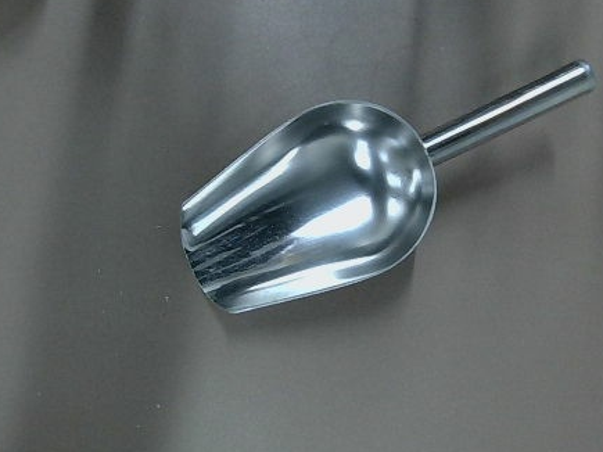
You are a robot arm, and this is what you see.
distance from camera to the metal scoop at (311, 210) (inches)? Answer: 14.2
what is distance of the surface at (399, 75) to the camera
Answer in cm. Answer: 39.8
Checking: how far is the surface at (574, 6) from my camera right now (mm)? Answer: 409
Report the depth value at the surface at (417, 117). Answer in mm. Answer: 396
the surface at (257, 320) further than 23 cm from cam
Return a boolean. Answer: true
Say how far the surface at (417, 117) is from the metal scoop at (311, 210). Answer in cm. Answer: 9.4
